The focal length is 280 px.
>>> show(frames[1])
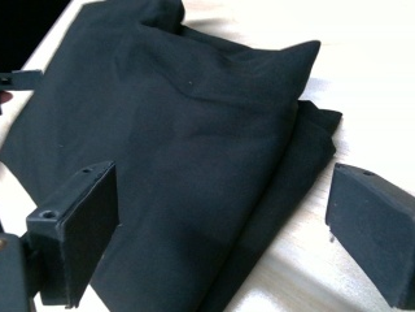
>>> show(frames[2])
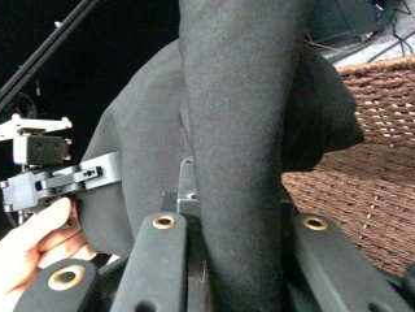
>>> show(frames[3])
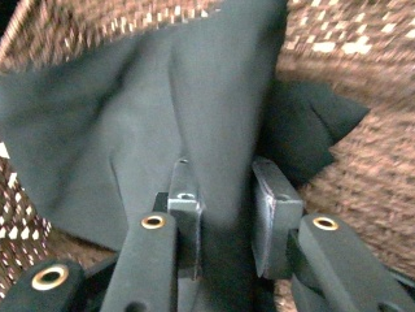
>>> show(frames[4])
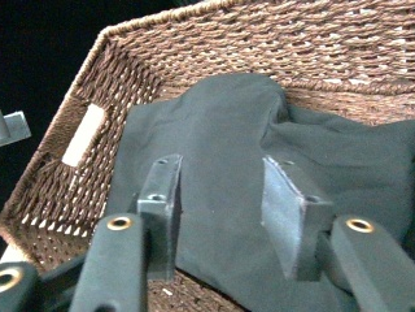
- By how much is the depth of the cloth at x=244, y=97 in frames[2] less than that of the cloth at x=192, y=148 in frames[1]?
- 6.8 centimeters
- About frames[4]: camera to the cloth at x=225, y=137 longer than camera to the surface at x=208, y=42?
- no
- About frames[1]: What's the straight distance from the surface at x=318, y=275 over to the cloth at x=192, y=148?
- about 7.0 centimeters
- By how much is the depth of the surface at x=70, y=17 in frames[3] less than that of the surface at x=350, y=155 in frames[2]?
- 5.4 centimeters
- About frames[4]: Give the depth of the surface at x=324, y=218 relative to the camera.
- about 7.0 centimeters
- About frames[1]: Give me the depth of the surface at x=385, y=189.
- about 6.9 centimeters
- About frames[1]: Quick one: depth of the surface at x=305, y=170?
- about 11.4 centimeters
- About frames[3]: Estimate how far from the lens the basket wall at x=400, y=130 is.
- about 17.9 centimeters
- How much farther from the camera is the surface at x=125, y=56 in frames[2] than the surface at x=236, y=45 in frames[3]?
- 101.0 centimeters
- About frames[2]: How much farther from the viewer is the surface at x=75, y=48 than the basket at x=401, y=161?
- about 68.8 centimeters
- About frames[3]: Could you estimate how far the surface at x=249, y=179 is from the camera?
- about 8.8 centimeters
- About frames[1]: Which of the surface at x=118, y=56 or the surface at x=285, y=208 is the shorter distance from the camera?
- the surface at x=285, y=208
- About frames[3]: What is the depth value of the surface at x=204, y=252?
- about 8.3 centimeters
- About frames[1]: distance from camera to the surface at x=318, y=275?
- about 10.3 centimeters
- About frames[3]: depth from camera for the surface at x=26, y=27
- about 26.1 centimeters
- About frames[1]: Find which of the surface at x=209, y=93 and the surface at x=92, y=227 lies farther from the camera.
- the surface at x=209, y=93
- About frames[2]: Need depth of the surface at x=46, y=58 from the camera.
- about 90.6 centimeters
